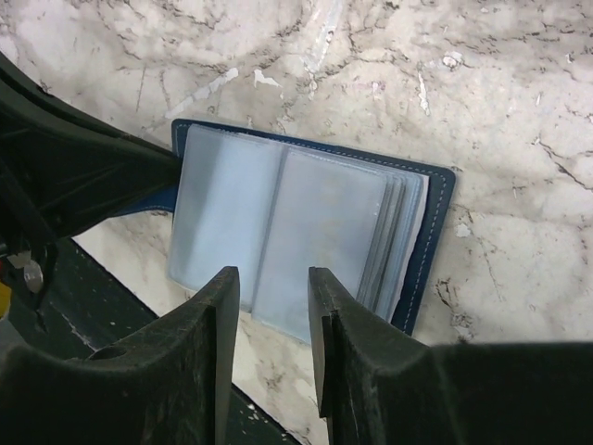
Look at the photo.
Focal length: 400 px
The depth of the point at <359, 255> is 19.0 centimetres.
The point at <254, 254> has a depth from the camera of 22.0 centimetres.
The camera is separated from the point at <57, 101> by 20.6 centimetres.
